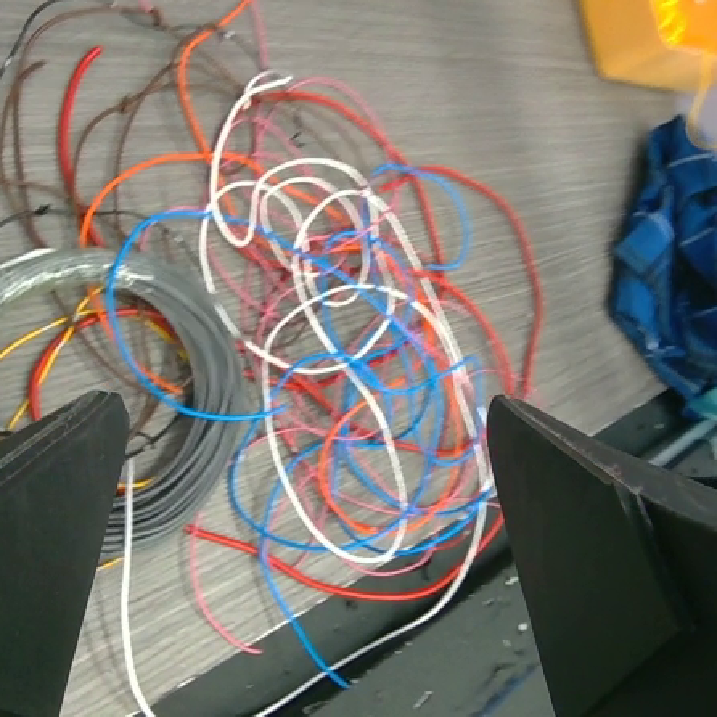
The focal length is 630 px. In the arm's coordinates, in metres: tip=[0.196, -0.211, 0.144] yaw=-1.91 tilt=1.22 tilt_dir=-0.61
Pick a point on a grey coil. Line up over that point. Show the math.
Grey coil: at (174, 495)
Going straight down, the gripper lands at: (117, 447)
Gap right in the picture ~ 0.021 m
Gap up in the picture ~ -0.019 m
Picture right, in the arm's axes = (cos(yaw), sin(yaw)) = (cos(-1.91), sin(-1.91)) = (-0.333, -0.943)
Picture up, in the arm's axes = (-sin(yaw), cos(yaw)) = (0.943, -0.333)
Move = gap right * picture right + gap up * picture up = 0.021 * (-0.333, -0.943) + (-0.019) * (0.943, -0.333) = (-0.025, -0.013) m
Target = tip + move = (0.196, -0.211) + (-0.025, -0.013) = (0.171, -0.224) m
Length of the move = sqrt((-0.025)**2 + (-0.013)**2) = 0.028 m
Lined up before the move (within 0.02 m)? 0.028 >= 0.02, so no
